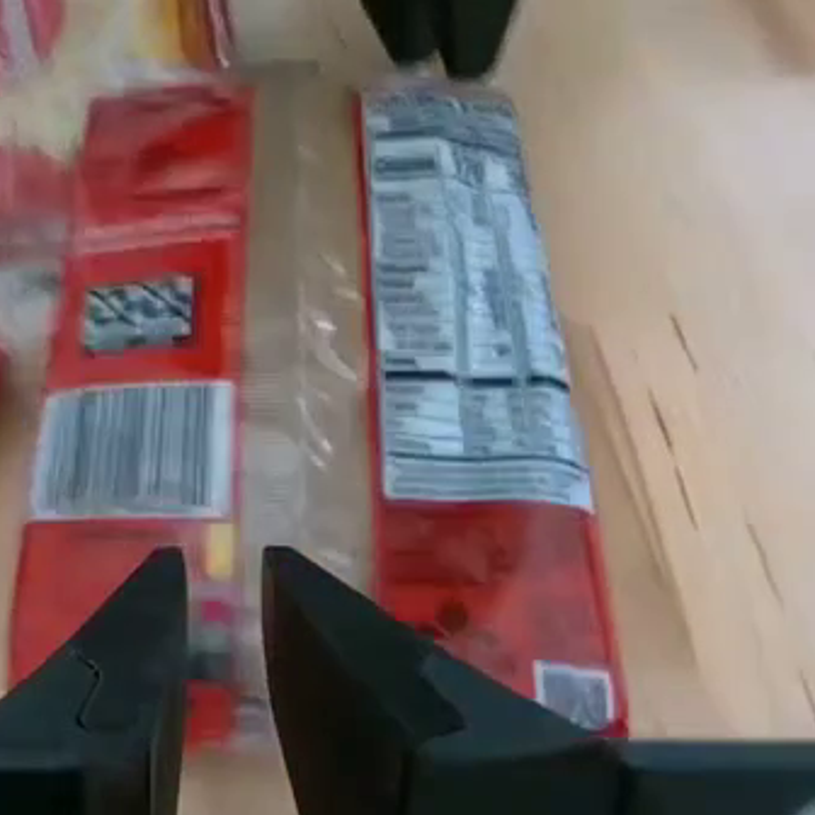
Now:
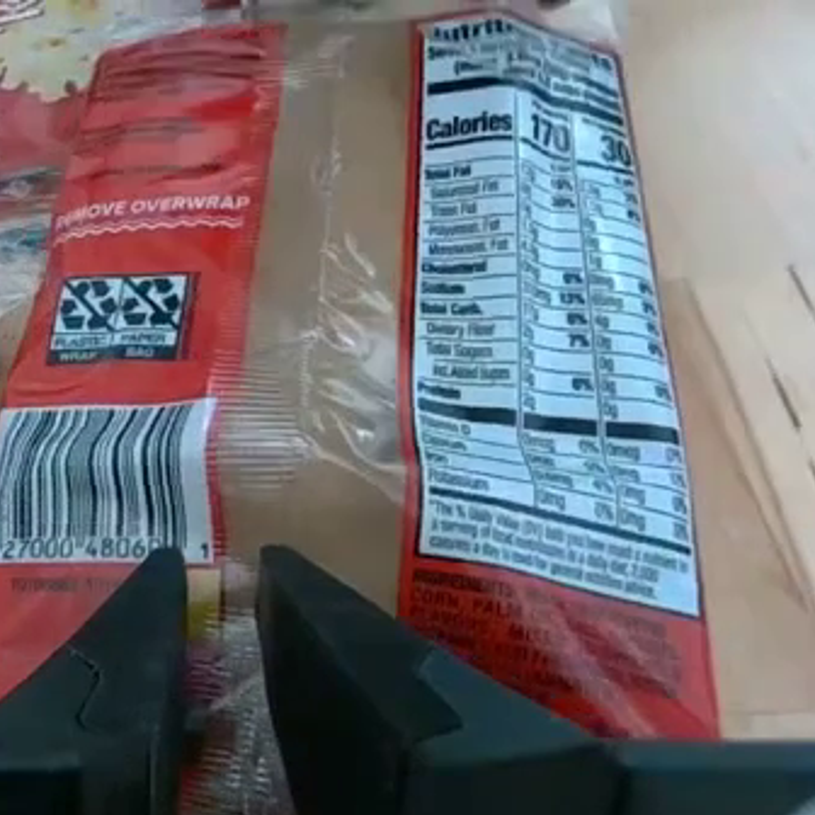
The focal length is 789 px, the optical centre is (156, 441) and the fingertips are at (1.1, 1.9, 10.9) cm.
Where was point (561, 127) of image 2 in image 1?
[476, 165]
